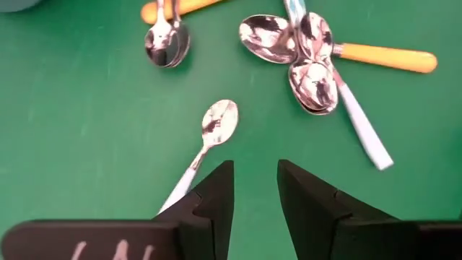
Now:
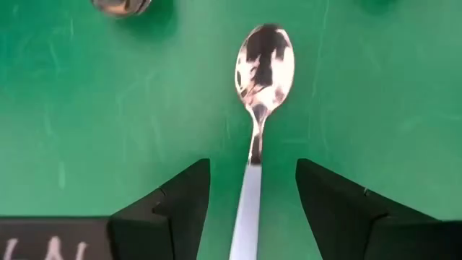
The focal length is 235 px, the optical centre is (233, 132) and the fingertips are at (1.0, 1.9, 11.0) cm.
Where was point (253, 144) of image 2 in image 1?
[198, 158]
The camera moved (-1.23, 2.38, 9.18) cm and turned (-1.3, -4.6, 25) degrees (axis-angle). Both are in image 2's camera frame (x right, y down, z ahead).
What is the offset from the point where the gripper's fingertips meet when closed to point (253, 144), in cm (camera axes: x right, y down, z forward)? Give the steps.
Same point in image 1: (198, 158)
Lens distortion: small
With the camera's turn undone = (198, 158) rotated by (1.3, 4.6, -25) degrees = (230, 161)
Parallax in x = 230 - 253 = -23 px
Pixels from centre = 230 - 233 = -3 px
Depth = (focal length * move right - pixels from centre * move ahead) / parallax = (235 * (-1.23) - (-3) * 9.18) / (-23) = (-289.05 - (-27.54)) / (-23) = -261.51 / (-23) = 11.4 cm
Right of the camera = (x - centre x) * depth / focal length = (253 - 233) * 11.4 / 235 = 1.0 cm
Down from the camera = (y - centre y) * depth / focal length = (144 - 132) * 11.4 / 235 = 0.6 cm
Offset = (right, down, depth) - fingertips = (1.0, 0.6, 11.4) - (1.0, 1.9, 11.0) = (0.0, -1.3, 0.4) cm
Would closing now pinch that exact spot? maybe
